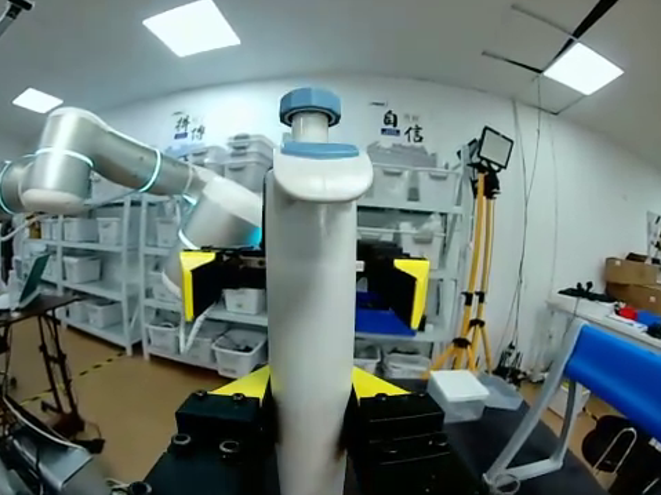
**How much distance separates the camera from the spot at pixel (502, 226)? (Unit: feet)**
7.3 feet

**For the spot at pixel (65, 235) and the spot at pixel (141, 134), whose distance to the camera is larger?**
the spot at pixel (141, 134)

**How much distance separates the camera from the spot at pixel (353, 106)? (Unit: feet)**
7.7 feet

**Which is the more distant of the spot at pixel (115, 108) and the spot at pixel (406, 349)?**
the spot at pixel (115, 108)

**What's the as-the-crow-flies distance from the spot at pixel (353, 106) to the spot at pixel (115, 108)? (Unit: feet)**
9.5 feet

